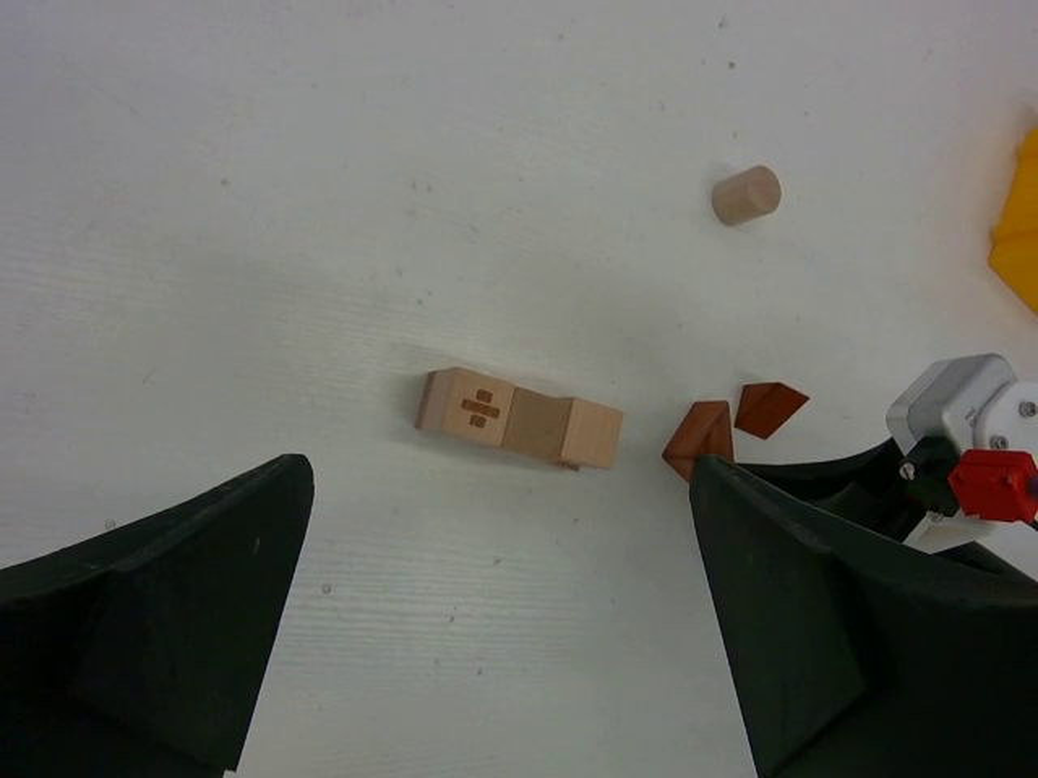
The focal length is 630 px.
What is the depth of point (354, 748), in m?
0.294
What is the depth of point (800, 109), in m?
0.446
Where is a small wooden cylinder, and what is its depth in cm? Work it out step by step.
Location: (748, 195)
Edge pixels: (737, 173), (755, 217)
Span in the image = sqrt((755 - 737)**2 + (217 - 173)**2) = 48 px
Actual span ~ 2.9 cm
Depth = focal length * actual span / span in the image = 630 * 2.9 / 48 = 38.1 cm
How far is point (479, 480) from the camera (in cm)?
32.8
